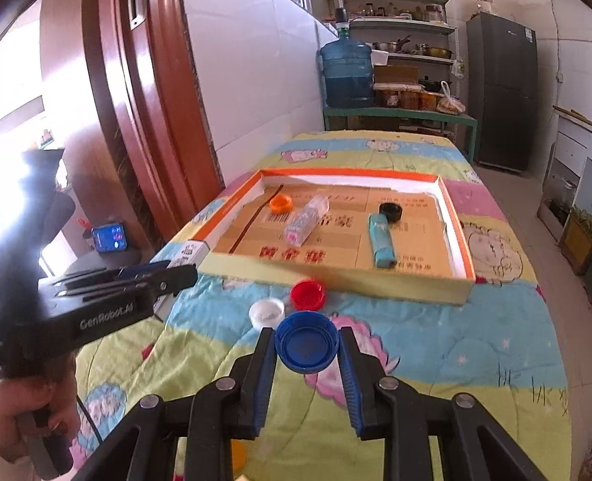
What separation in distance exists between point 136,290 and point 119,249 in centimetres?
59.7

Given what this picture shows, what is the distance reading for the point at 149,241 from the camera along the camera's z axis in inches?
21.97

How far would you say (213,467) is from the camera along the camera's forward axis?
3.7 centimetres

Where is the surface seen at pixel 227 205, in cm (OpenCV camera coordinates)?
(-9.6, -5.1, 35.4)

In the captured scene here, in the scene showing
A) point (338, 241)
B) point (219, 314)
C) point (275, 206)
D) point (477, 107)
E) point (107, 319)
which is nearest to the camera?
point (107, 319)

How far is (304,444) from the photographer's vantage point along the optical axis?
12.7 centimetres

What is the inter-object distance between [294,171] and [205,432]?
40.7cm

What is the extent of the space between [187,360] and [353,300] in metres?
0.158

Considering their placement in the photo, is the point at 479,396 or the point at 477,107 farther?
the point at 477,107

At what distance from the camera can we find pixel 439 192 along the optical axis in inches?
13.01

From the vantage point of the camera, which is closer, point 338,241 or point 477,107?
point 338,241

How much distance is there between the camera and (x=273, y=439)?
0.132 meters

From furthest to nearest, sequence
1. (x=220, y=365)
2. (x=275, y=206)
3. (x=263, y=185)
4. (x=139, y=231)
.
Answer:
(x=139, y=231) > (x=263, y=185) > (x=275, y=206) > (x=220, y=365)

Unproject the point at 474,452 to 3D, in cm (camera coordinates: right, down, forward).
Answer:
(4.3, 5.0, 3.4)

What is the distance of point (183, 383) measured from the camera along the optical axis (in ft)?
0.571

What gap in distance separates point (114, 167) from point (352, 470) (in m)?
0.630

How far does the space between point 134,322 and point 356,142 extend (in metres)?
0.655

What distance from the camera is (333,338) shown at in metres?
0.111

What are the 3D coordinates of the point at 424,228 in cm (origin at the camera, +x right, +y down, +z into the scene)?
(15.8, -1.7, 28.7)

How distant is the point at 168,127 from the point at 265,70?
40.0 cm

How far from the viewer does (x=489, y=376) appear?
0.133 metres

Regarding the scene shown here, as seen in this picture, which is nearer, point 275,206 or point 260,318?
point 260,318

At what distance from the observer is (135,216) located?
20.43 inches
